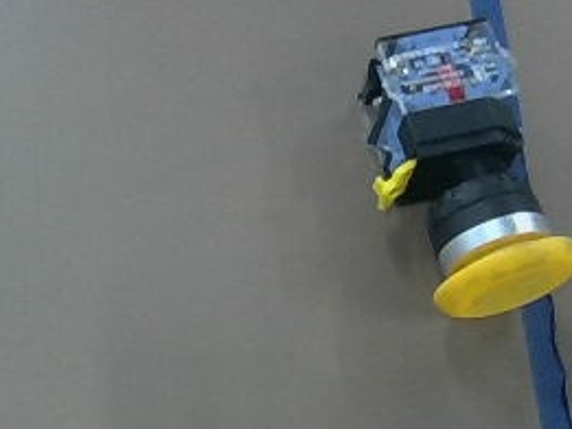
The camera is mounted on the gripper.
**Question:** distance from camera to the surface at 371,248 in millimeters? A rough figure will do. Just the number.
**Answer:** 292

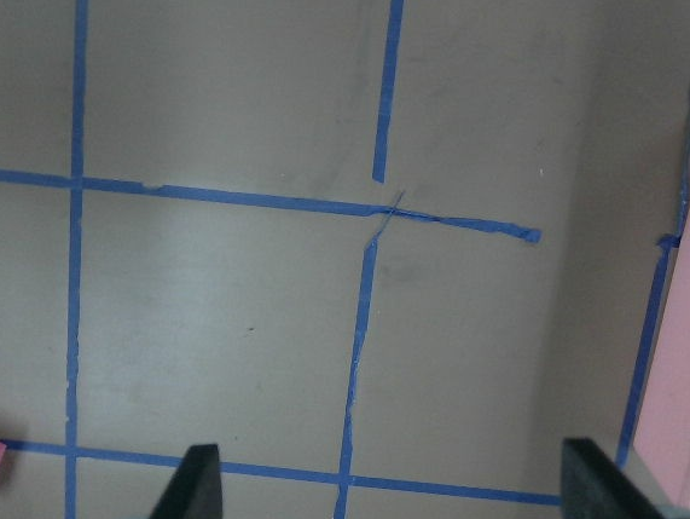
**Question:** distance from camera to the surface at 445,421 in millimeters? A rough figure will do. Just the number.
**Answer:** 482

